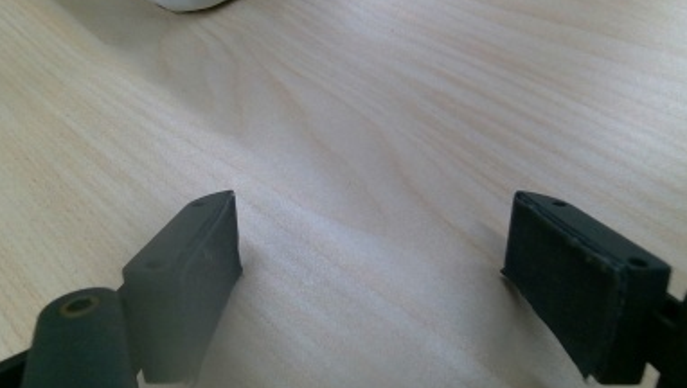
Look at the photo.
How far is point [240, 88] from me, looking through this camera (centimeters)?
Roughly 13.8 cm.
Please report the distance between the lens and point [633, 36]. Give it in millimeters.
Roughly 152 mm.
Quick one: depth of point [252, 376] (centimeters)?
Estimated at 9.3 cm.
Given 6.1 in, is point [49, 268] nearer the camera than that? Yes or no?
yes
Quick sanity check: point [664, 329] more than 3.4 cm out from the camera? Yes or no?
yes
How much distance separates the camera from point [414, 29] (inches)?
The depth is 6.0 in.
